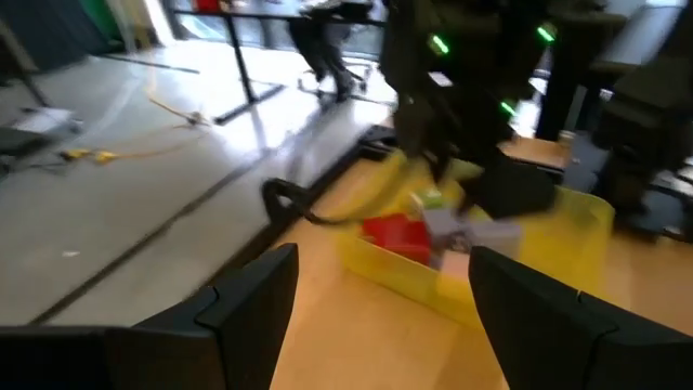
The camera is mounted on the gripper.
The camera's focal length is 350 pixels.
How far left or right should I steer the arm to line up with the yellow tray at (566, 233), in centimeters?
25.0 to the right
How far ahead, along the approach direction, is the yellow tray from the gripper fingers, in centimeters?
28.3
How far does the red block at (395, 233) sit from the gripper fingertips, in centimeters?
26.6
